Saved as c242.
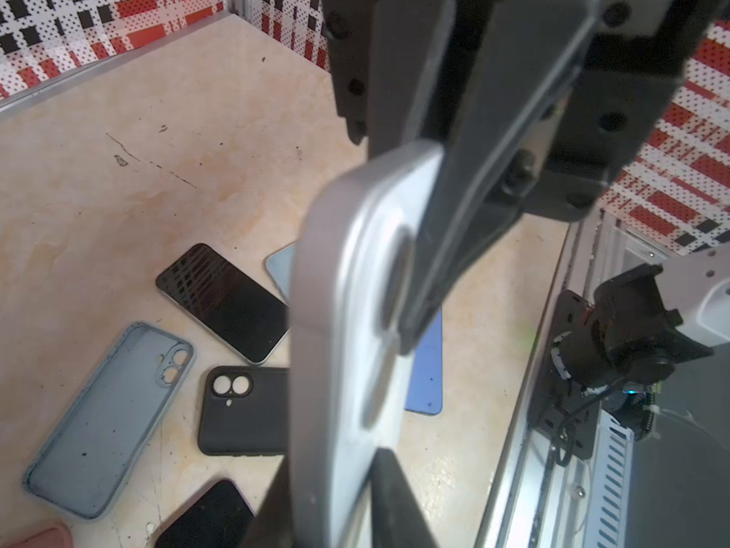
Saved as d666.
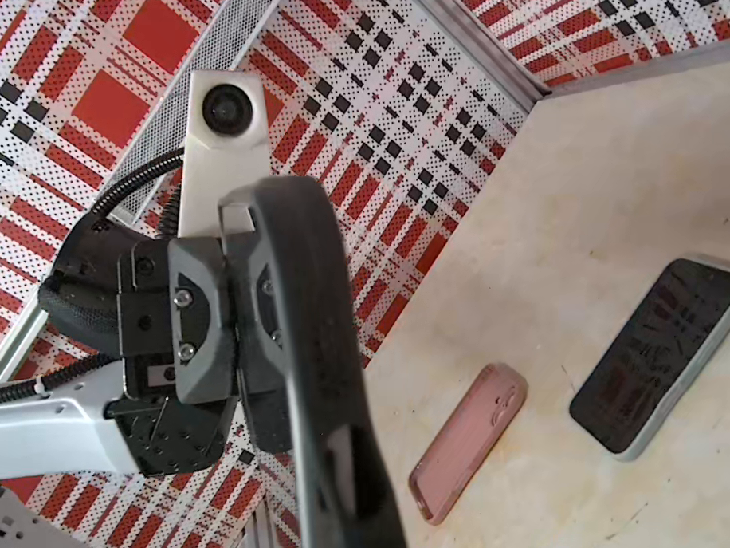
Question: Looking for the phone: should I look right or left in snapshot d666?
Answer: right

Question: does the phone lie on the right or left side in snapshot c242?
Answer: left

